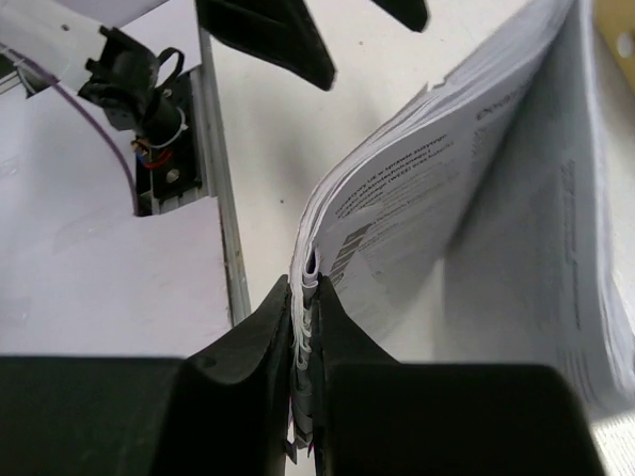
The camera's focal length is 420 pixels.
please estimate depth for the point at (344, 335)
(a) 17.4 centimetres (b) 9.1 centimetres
b
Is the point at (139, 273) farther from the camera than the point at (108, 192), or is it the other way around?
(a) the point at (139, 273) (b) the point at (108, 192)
b
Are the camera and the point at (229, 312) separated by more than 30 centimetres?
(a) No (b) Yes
b
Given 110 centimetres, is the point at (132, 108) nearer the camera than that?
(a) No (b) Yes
b
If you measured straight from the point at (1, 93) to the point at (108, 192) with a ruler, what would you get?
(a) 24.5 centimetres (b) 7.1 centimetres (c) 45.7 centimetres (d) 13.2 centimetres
c
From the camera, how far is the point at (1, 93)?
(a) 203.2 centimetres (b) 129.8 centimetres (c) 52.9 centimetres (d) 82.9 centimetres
d
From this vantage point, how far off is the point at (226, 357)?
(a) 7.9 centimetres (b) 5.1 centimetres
a
